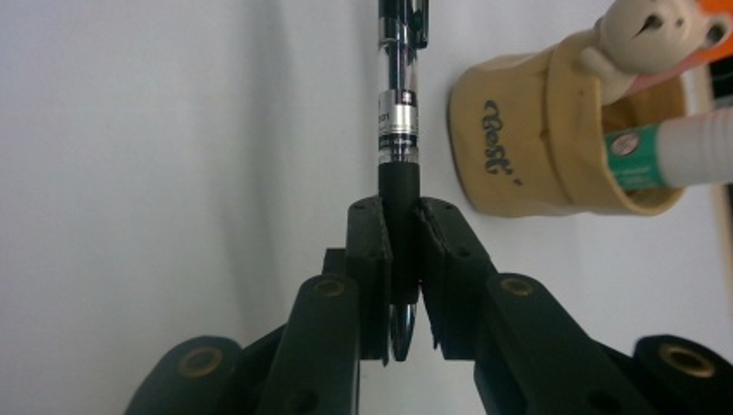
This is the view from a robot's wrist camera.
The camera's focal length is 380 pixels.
Judging by eye, the cup at <519, 147> is fifteen centimetres from the camera.
The camera depth at the green label at <640, 158> is fourteen centimetres.
The distance of the green label at <640, 158> from the cup at <519, 147> is about four centimetres.
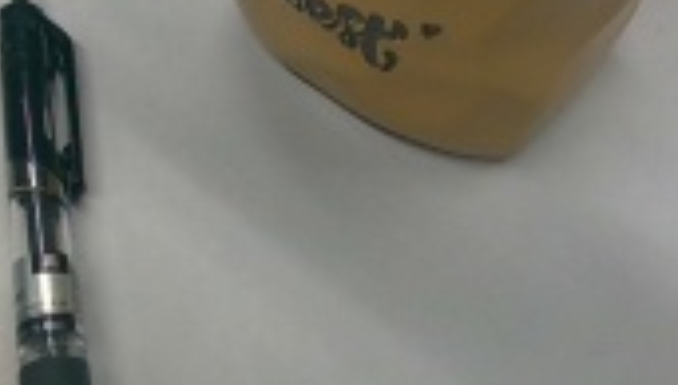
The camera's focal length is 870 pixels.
Judging by eye, the point at <636, 311> is sixteen centimetres from the camera.
The camera depth at the black click pen at <45, 347> is fourteen centimetres.
The distance of the black click pen at <45, 347> from the point at <442, 61> is about eight centimetres.
